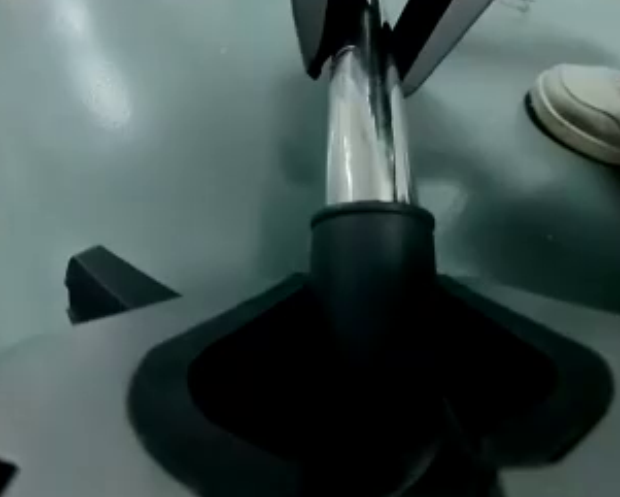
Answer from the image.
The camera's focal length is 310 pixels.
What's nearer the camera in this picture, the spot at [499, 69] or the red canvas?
I don't see the red canvas anywhere in the frame.
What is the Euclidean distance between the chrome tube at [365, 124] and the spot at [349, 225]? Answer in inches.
1.5 inches
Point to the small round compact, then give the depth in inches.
There isn't a small round compact in this view.
